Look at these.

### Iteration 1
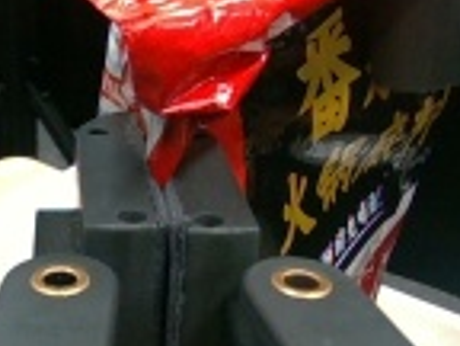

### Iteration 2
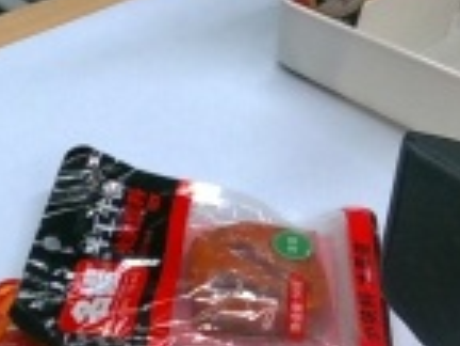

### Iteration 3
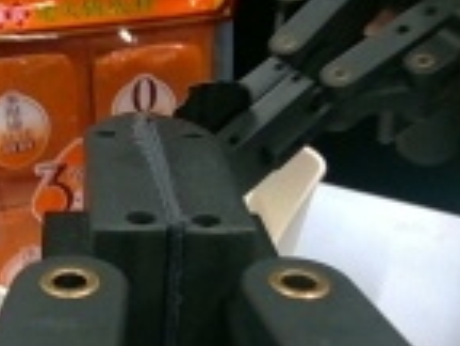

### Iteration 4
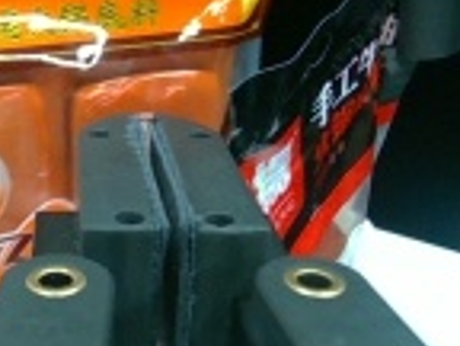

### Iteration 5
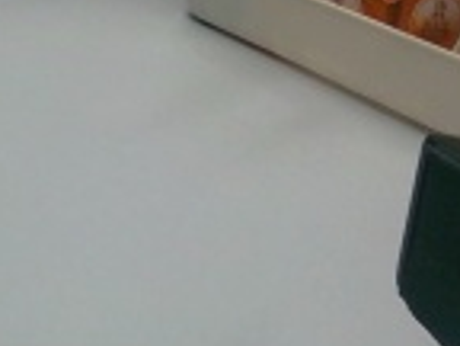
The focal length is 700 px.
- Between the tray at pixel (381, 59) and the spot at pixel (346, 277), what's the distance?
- approx 0.156 m
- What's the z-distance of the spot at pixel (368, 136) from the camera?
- About 0.415 m from the camera.
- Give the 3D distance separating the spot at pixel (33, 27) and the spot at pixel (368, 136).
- My estimate is 0.223 m.
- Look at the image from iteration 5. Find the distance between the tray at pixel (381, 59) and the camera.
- 0.419 m or so.
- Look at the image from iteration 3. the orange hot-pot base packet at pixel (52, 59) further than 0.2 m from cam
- Yes.
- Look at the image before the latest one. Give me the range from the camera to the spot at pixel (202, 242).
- 0.087 m or so.
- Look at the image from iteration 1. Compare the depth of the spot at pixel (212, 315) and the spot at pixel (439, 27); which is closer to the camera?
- The spot at pixel (212, 315) is closer to the camera.
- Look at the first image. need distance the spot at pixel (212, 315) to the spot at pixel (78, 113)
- Close to 1.449 m.
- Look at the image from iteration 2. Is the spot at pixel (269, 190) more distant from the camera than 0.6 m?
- No.
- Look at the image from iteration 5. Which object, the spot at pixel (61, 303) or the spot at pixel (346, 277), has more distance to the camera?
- The spot at pixel (346, 277) is further away.
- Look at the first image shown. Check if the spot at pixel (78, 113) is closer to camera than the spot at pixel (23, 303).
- No.
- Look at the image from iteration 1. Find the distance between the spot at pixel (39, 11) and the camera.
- Estimated at 1.390 m.
